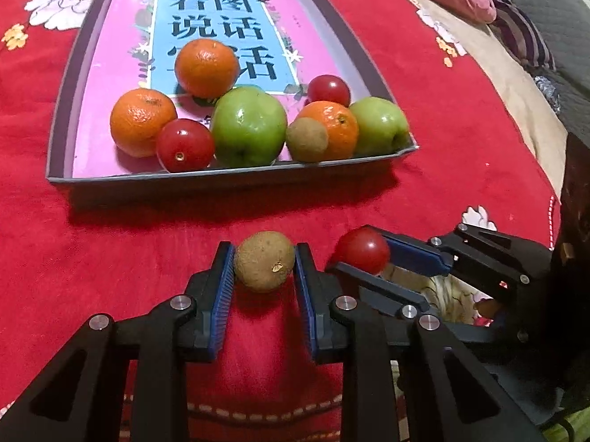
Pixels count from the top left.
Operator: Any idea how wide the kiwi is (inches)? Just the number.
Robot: 1
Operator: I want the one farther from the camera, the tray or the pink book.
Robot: pink book
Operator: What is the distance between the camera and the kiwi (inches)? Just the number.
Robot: 4
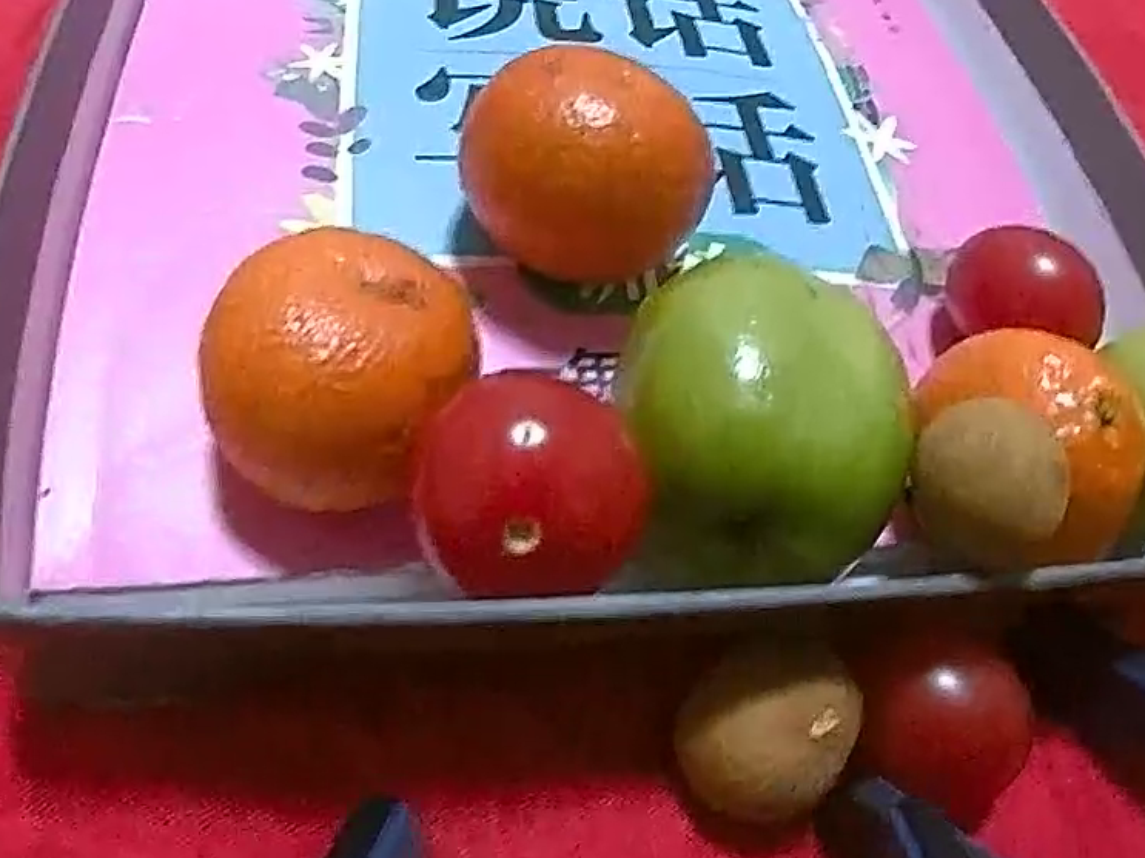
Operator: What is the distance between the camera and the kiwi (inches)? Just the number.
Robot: 5
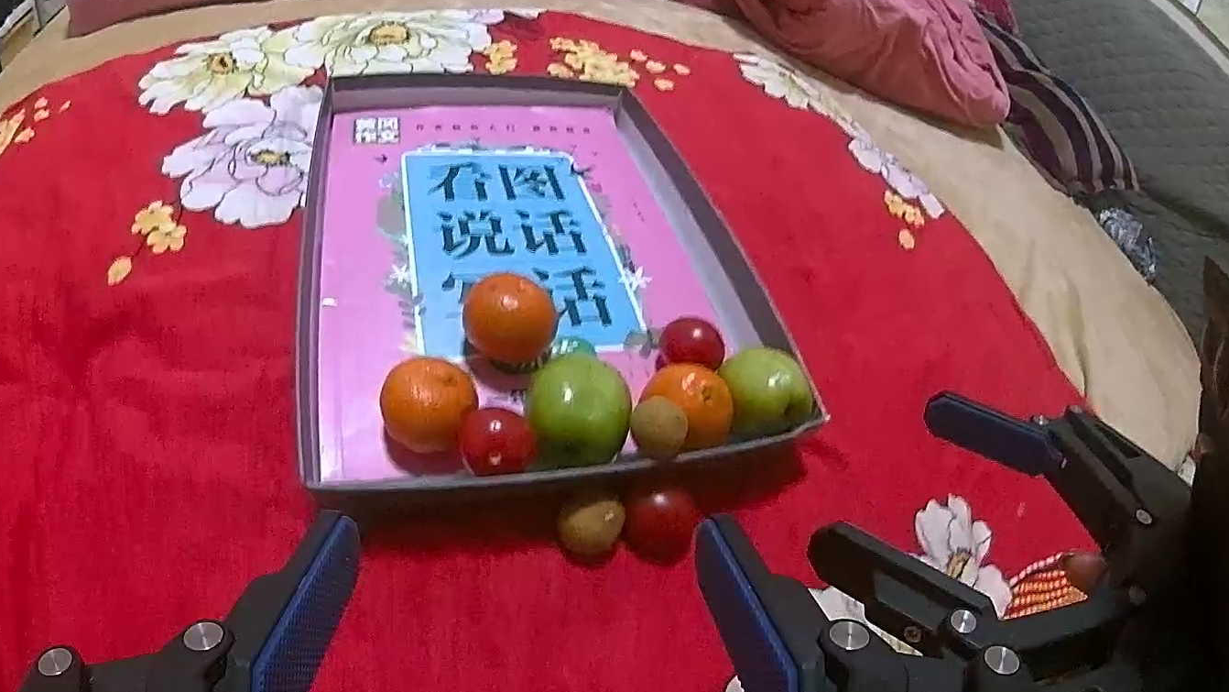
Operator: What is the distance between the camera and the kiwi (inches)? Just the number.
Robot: 8
